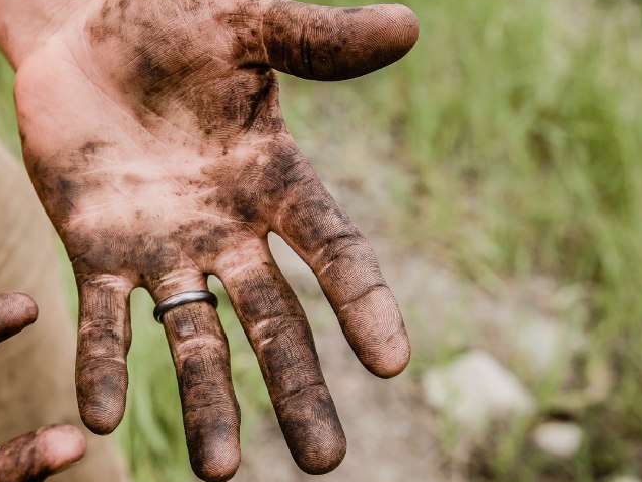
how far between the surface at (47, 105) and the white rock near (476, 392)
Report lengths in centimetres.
59 centimetres

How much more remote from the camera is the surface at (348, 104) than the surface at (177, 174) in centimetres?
79 centimetres

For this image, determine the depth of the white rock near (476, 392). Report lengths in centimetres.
107 centimetres

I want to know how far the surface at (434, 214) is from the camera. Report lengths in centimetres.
125 centimetres

